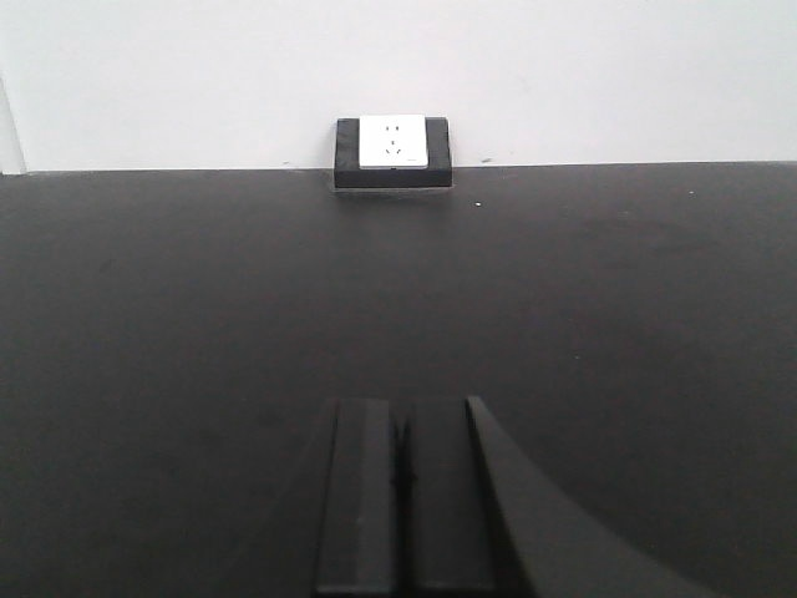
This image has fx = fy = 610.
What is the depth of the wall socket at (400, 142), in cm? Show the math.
Real span ≈ 8.5 cm
Edge pixels: (359, 142), (426, 142)
Span in pixels = 426 − 359 = 67 px
Distance from the camera = focal length × real span ÷ span in pixels = 610 × 8.5 ÷ 67 = 77.4 cm
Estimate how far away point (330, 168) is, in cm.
84.5
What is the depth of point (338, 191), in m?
0.76
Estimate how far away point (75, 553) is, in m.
0.29
